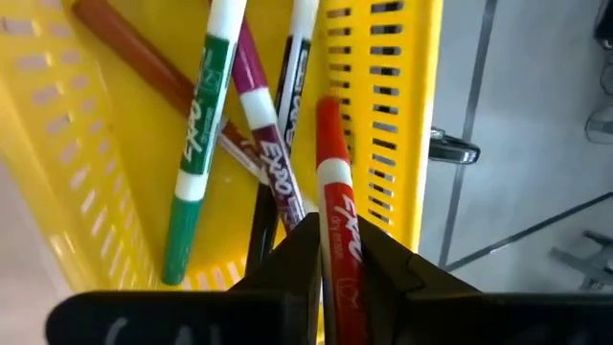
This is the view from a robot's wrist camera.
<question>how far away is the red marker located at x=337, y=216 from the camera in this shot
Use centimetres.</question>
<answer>Approximately 9 cm</answer>
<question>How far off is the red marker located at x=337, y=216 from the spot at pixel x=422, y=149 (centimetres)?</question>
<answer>Approximately 5 cm</answer>
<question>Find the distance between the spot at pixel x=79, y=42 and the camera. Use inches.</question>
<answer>Approximately 4 in</answer>
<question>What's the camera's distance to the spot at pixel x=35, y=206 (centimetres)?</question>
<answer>Approximately 6 cm</answer>
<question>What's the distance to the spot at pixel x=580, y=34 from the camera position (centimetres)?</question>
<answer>Approximately 172 cm</answer>
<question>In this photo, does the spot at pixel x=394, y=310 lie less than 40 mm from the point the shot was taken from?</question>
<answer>No</answer>
